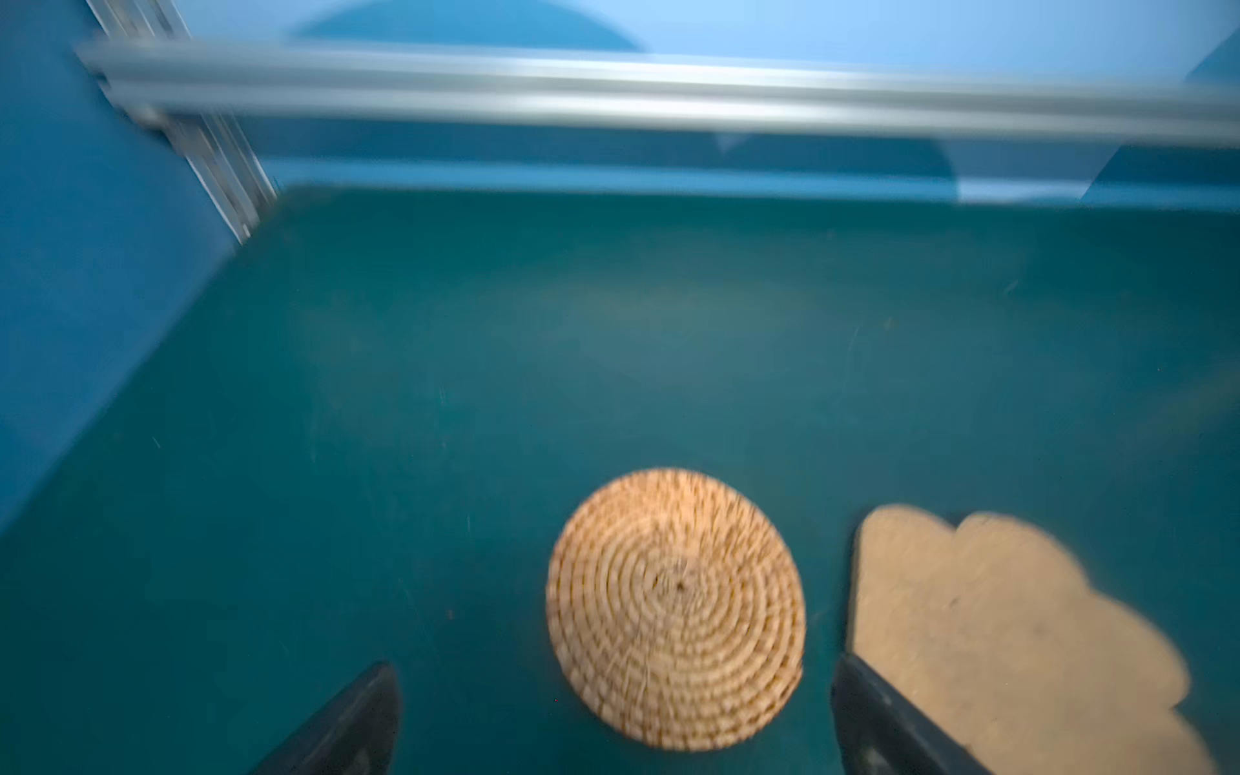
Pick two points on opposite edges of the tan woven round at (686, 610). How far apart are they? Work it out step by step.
Physical size ≈ 10.0 cm
Endpoints: (546, 610), (805, 610)
Size in pixels = 805 - 546 = 259 px
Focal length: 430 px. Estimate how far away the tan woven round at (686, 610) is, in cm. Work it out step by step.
Depth = focal length * physical size / size in pixels = 430 * 10.0 / 259 = 16.6 cm
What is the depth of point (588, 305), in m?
0.271
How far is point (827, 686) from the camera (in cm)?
15.7
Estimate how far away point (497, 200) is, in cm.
33.9
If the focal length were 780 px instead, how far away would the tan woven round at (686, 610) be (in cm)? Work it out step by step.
Depth = focal length * physical size / size in pixels = 780 * 10.0 / 259 = 30.1 cm
